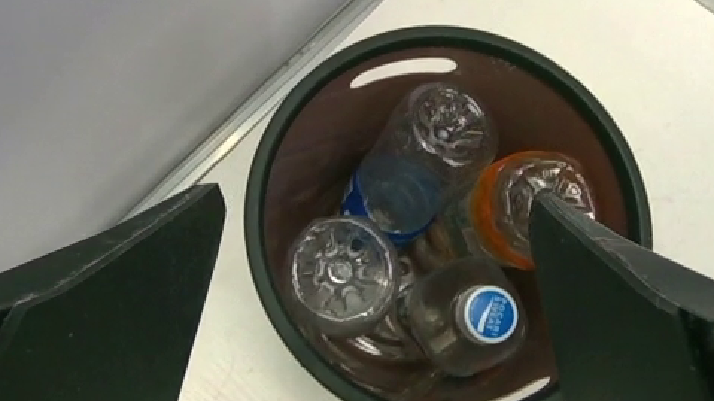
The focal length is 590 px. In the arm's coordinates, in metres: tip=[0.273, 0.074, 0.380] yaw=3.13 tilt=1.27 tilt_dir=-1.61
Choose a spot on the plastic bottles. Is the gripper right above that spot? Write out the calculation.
Plastic bottles: at (419, 161)
Where the gripper would land: (350, 283)
Offset right in the image ≈ 0.035 m
Offset up in the image ≈ 0.068 m
Image right, in the arm's axes = (cos(yaw), sin(yaw)) = (cos(3.13), sin(3.13)) = (-1.000, 0.012)
Image up, in the arm's axes = (-sin(yaw), cos(yaw)) = (-0.012, -1.000)
Move = offset right * image right + offset up * image up = 0.035 * (-1.000, 0.012) + 0.068 * (-0.012, -1.000) = (-0.036, -0.068) m
Target = tip + move = (0.273, 0.074) + (-0.036, -0.068) = (0.237, 0.006) m
Distance to move = sqrt((-0.036)^2 + (-0.068)^2) = 0.077 m
Lined up (within 0.02 m)? 0.077 >= 0.02, so no
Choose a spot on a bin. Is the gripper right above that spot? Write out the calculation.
Bin: at (260, 219)
Where the gripper would land: (350, 283)
Offset right in the image ≈ -0.044 m
Offset up in the image ≈ 0.023 m
Image right, in the arm's axes = (cos(yaw), sin(yaw)) = (cos(3.13), sin(3.13)) = (-1.000, 0.012)
Image up, in the arm's axes = (-sin(yaw), cos(yaw)) = (-0.012, -1.000)
Move = offset right * image right + offset up * image up = -0.044 * (-1.000, 0.012) + 0.023 * (-0.012, -1.000) = (0.044, -0.024) m
Target = tip + move = (0.273, 0.074) + (0.044, -0.024) = (0.317, 0.050) m
Distance to move = sqrt(0.044^2 + (-0.024)^2) = 0.050 m
Lined up (within 0.02 m)? 0.050 >= 0.02, so no
